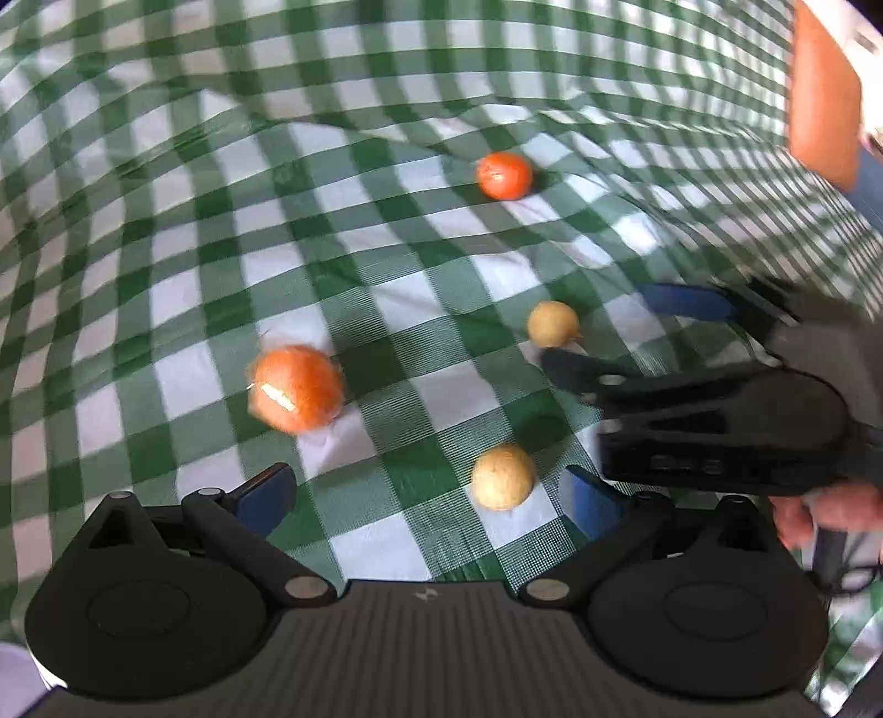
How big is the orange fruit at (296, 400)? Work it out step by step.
Real span ≈ 3.7 cm
Endpoints: (296, 345), (296, 434)
Span in pixels = 434 − 345 = 89 px
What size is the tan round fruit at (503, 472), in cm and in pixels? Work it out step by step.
Real span ≈ 2.6 cm
Endpoints: (503, 445), (503, 510)
Span in pixels = 510 − 445 = 65 px
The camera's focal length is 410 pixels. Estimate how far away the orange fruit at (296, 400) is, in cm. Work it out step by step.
Distance = focal length × real span / span in pixels = 410 × 3.7 / 89 = 17.0 cm
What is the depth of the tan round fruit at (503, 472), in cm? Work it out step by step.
Distance = focal length × real span / span in pixels = 410 × 2.6 / 65 = 16.4 cm
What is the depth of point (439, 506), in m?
0.162
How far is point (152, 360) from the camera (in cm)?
18.0
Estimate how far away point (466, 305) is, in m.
0.214
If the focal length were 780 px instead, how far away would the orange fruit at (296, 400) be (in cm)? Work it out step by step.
Distance = focal length × real span / span in pixels = 780 × 3.7 / 89 = 32.4 cm
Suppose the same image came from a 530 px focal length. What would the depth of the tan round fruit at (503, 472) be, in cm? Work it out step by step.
Distance = focal length × real span / span in pixels = 530 × 2.6 / 65 = 21.2 cm
